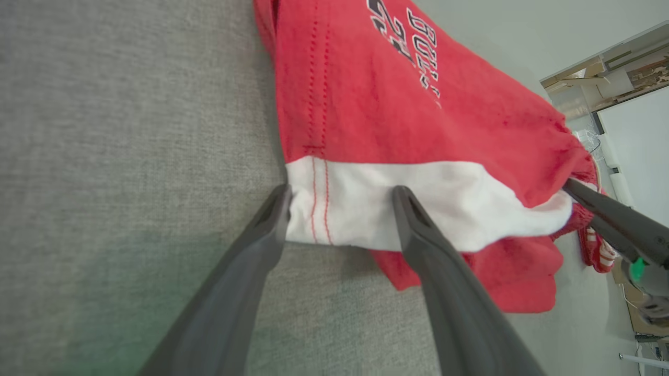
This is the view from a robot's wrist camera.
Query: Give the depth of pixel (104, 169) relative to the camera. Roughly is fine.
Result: Its depth is about 77 mm.
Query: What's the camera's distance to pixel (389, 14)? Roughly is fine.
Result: Depth: 123 mm.
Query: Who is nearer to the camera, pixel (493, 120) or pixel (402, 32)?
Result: I'd say pixel (402, 32).
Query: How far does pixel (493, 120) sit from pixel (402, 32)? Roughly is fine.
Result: roughly 105 mm
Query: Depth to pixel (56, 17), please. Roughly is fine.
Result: It's about 79 mm away.
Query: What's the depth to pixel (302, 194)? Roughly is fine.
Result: The depth is 104 mm.
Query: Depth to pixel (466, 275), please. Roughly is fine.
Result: I'd estimate 67 mm.
